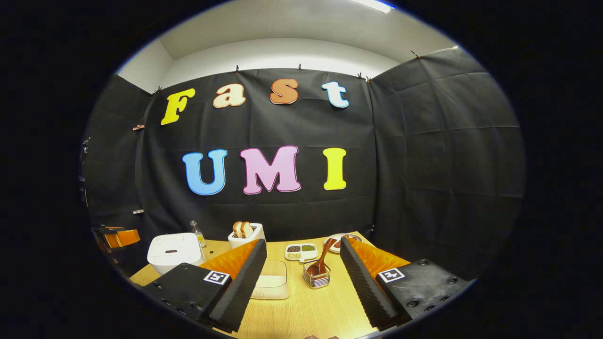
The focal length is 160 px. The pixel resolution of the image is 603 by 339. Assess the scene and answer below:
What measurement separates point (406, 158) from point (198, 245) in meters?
1.247

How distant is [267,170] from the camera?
0.865m

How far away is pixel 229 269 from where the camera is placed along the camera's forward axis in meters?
0.076

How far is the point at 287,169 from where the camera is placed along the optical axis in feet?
2.922

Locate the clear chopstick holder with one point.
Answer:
[316, 280]

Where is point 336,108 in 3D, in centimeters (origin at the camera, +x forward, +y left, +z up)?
(98.7, -25.2, 53.3)

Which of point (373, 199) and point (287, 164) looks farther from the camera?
point (373, 199)

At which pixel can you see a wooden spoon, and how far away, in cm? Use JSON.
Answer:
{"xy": [321, 262], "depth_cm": 42.5}

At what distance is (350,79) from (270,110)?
819 millimetres

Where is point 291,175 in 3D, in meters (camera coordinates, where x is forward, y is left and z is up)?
(0.896, 0.064, -0.017)

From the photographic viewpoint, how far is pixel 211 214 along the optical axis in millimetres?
786

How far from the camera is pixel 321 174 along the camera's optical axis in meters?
0.937

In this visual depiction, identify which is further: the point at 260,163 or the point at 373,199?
the point at 373,199

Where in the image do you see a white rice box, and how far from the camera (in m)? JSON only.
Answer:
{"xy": [272, 282], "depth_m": 0.414}

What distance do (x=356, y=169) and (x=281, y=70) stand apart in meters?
1.017

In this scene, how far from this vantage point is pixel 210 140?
0.776m

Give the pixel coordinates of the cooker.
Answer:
[173,250]

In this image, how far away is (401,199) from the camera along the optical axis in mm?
834

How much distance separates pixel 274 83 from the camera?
871 millimetres

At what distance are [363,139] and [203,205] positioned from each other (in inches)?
48.10

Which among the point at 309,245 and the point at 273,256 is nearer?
the point at 273,256
